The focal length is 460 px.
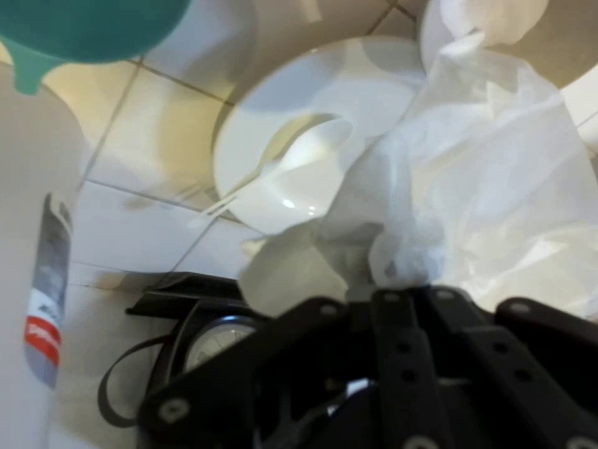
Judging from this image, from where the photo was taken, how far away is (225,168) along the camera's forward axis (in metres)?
0.334

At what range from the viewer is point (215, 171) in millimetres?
331

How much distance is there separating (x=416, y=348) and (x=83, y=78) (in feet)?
0.877

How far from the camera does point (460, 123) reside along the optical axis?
14.8cm

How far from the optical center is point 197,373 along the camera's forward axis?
0.096 m

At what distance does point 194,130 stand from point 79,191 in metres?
0.108

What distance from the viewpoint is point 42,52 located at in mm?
196

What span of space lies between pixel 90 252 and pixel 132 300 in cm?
7.5

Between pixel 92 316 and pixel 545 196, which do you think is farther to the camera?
pixel 92 316

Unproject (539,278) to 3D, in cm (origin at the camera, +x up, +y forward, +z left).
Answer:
(-2.1, 17.2, -9.2)

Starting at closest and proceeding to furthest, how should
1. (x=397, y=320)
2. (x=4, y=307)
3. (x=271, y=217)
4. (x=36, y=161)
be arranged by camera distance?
(x=397, y=320), (x=4, y=307), (x=36, y=161), (x=271, y=217)

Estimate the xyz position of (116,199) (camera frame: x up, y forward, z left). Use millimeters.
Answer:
(20, 365, 144)

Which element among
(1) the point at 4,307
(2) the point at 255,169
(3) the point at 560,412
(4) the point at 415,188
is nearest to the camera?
(3) the point at 560,412

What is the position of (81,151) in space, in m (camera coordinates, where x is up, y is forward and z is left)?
(0.049, 0.311, 0.145)

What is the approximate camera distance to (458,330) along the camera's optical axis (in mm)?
106

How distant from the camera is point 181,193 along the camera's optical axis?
1.220ft

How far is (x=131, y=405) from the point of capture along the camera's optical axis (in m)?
0.417

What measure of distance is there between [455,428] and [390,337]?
0.024 metres

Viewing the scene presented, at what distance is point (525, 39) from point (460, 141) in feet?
0.574

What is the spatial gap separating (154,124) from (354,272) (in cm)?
21.6

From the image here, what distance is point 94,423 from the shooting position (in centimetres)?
38.9

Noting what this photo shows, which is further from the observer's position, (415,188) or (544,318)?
(415,188)

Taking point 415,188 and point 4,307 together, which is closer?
point 415,188
